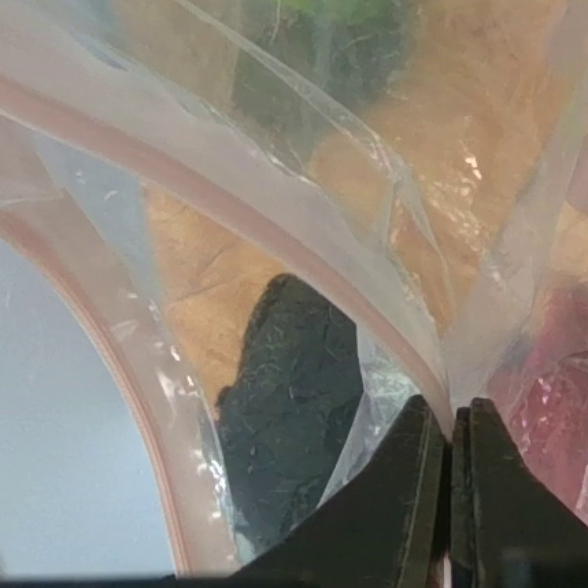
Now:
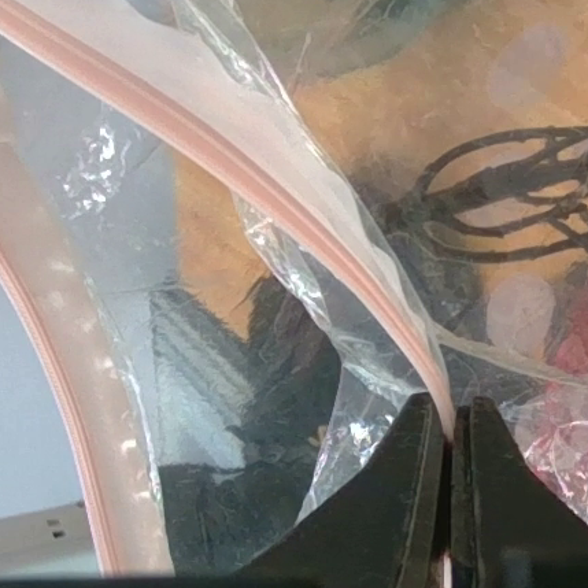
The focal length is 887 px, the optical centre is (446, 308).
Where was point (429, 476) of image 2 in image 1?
on the gripper
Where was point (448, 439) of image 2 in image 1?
on the gripper
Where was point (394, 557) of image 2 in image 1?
on the gripper
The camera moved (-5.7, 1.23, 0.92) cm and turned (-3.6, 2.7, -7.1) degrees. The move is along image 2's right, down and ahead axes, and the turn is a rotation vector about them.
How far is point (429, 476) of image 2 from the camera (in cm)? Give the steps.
Match in image 1: it moves with the camera, so can't triangulate
Depth ≈ 10.5 cm
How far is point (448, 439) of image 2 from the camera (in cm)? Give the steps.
Match in image 1: it moves with the camera, so can't triangulate
Depth ≈ 12.3 cm
